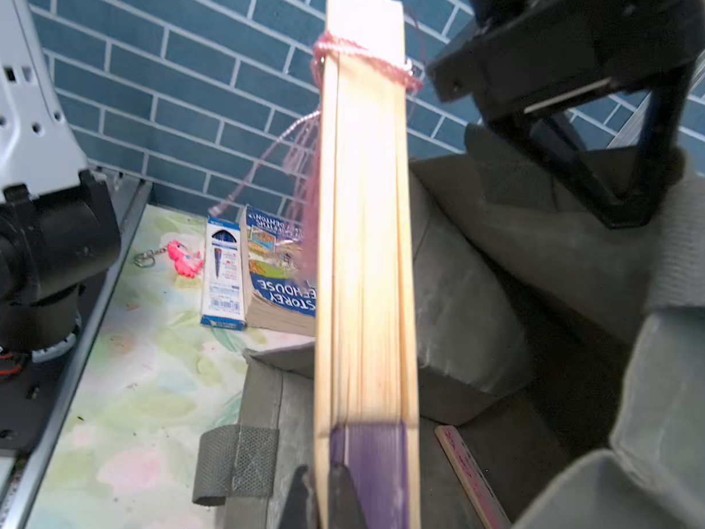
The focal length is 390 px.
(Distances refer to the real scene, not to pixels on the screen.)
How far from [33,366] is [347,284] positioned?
33.1 centimetres

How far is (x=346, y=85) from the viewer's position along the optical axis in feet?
0.365

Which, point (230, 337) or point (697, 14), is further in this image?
point (230, 337)

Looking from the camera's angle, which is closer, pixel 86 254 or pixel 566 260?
pixel 566 260

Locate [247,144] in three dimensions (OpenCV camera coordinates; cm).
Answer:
(-15.7, -16.6, 56.0)

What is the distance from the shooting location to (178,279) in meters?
0.452

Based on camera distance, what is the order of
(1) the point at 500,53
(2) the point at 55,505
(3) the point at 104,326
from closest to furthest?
(1) the point at 500,53
(2) the point at 55,505
(3) the point at 104,326

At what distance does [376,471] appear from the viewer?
95 mm

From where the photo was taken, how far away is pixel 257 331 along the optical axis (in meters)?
0.449

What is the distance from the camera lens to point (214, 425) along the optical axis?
0.346 m

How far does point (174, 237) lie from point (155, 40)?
233 millimetres

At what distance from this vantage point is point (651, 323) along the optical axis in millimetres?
133

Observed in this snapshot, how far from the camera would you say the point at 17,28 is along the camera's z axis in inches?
8.15

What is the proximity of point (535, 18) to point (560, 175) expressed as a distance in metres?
0.068

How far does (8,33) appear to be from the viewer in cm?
20.3

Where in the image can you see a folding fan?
(365, 259)

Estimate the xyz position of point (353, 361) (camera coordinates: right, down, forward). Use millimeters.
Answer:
(0, 23, 100)

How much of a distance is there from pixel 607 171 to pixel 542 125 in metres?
0.032
